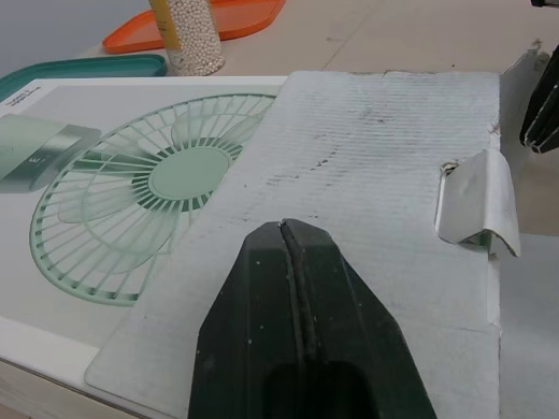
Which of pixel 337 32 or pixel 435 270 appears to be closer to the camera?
pixel 435 270

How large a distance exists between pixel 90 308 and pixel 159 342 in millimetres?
29

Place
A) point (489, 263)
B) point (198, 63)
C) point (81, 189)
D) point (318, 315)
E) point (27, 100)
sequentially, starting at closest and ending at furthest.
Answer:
point (318, 315), point (489, 263), point (81, 189), point (27, 100), point (198, 63)

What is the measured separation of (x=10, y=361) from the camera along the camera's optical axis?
101mm

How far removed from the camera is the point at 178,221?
133 millimetres

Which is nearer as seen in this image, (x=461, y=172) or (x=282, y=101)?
(x=461, y=172)

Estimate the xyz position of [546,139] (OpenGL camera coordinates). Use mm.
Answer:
(107, 28, -173)

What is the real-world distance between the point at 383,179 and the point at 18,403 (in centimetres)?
15.0

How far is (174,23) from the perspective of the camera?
0.391 metres

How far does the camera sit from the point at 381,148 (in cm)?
13.4

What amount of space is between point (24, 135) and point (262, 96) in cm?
11.3

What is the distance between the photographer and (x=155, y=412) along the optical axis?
81 millimetres

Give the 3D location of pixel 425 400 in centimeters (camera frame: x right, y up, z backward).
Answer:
(2.2, -2.8, -6.3)

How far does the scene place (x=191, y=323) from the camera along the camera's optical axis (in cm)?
9.5

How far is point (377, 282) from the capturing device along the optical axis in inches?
3.75

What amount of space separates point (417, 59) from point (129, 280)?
33.5 centimetres

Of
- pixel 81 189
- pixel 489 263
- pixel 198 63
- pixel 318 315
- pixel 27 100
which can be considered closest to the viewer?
pixel 318 315

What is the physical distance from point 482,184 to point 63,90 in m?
0.216

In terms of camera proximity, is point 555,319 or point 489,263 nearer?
point 489,263

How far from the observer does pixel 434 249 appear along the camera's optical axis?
10.0cm

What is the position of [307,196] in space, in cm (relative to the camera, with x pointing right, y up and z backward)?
(0.8, 0.4, -12.3)

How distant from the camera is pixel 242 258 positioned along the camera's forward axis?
0.084 m
